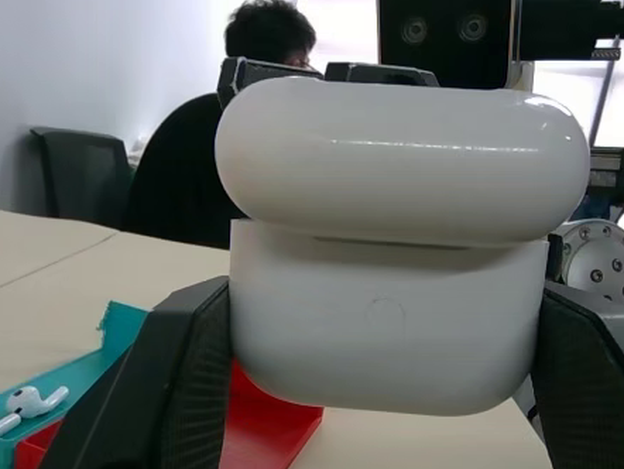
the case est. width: 0.05 m
